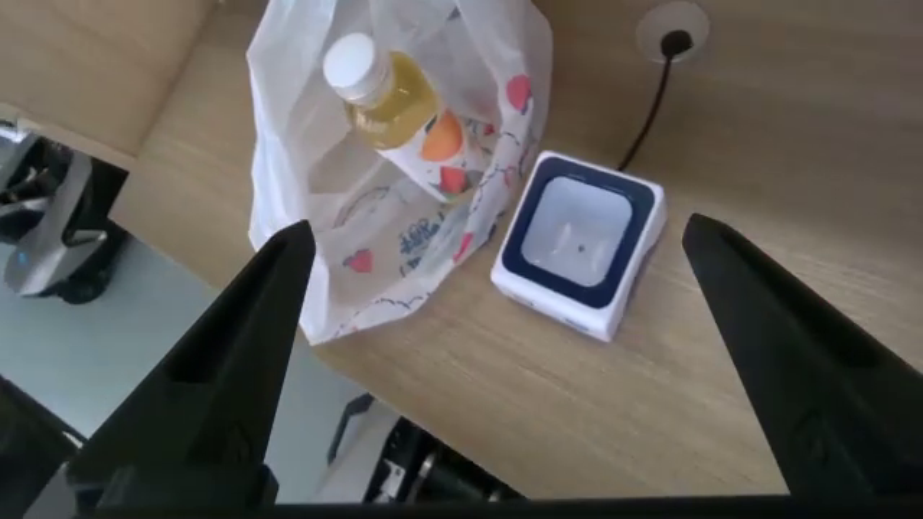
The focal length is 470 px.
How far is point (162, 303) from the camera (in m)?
1.634
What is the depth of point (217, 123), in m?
0.585
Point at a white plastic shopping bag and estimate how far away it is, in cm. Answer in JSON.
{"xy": [395, 238], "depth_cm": 45.1}
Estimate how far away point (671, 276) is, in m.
0.357
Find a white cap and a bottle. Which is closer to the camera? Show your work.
White cap: pixel (356, 67), depth ≈ 27.9 cm
Bottle: pixel (401, 120), depth ≈ 30.8 cm
Comparison: 27.9 < 30.8
Closer: white cap
